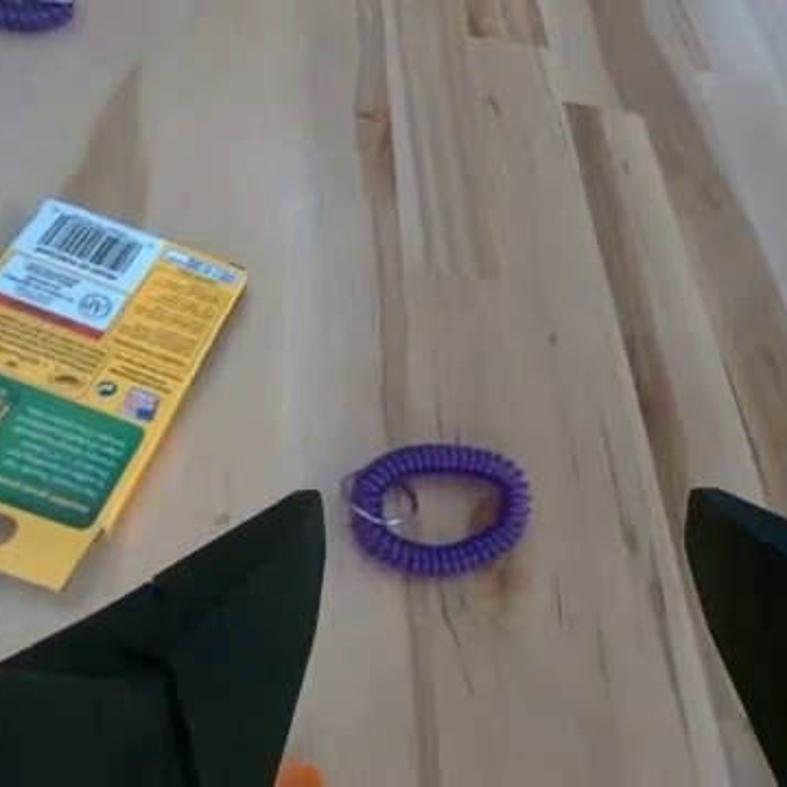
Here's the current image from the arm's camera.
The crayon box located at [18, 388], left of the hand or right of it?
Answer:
Left
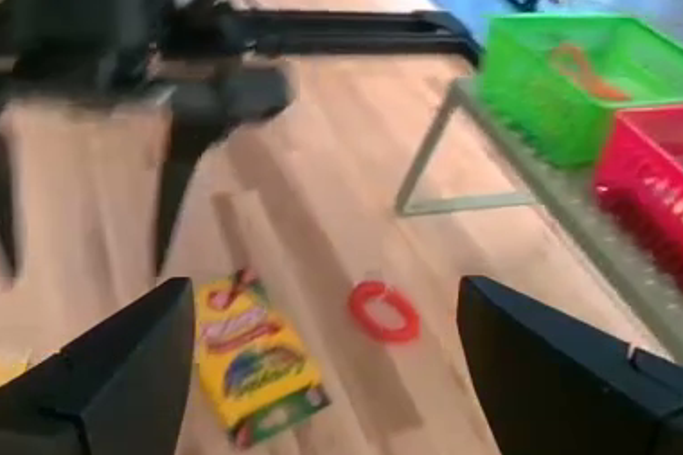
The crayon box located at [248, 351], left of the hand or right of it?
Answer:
Left
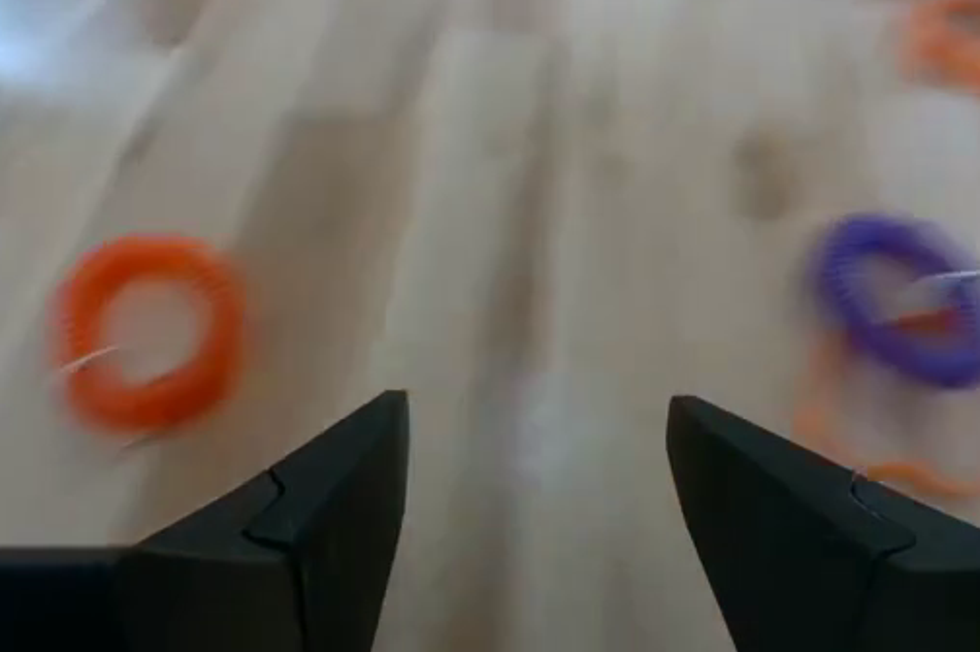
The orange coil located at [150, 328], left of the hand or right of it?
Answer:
Left
